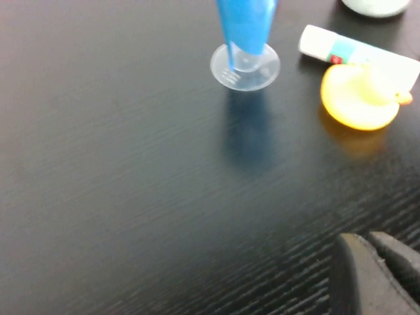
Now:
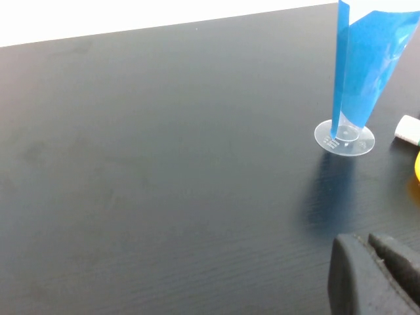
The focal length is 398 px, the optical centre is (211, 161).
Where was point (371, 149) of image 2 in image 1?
[275, 76]
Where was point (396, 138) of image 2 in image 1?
[302, 55]
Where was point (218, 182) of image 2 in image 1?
[108, 157]
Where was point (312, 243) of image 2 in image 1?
[219, 214]
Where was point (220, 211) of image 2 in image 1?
[113, 197]
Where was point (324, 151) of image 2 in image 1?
[226, 89]
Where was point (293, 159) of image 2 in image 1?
[190, 107]
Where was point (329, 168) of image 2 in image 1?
[234, 109]
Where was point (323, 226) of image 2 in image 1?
[230, 189]
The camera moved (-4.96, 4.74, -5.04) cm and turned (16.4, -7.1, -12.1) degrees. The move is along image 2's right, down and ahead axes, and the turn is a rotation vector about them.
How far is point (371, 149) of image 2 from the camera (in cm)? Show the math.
Same point in image 1: (275, 76)
Lens distortion: small
Without the rotation = (275, 76) rotated by (-16.4, 7.1, 12.1) degrees = (330, 211)
Parallax in y = 211 − 149 = 62 px
Pixels from centre = 211 − 161 = 50 px
Depth = (focal length × move down − pixels from centre × move ahead) ÷ parallax = (398 × 4.74 − 50 × (-5.04)) ÷ 62 = (1886.52 − (-252)) ÷ 62 = 2138.52 ÷ 62 = 34.5 cm
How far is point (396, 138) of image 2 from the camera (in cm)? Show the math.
Same point in image 1: (302, 55)
Lens distortion: small
Without the rotation = (302, 55) rotated by (-16.4, 7.1, 12.1) degrees = (361, 196)
Parallax in y = 196 − 138 = 58 px
Pixels from centre = 196 − 161 = 35 px
Depth = (focal length × move down − pixels from centre × move ahead) ÷ parallax = (398 × 4.74 − 35 × (-5.04)) ÷ 58 = (1886.52 − (-176.4)) ÷ 58 = 2062.92 ÷ 58 = 35.6 cm
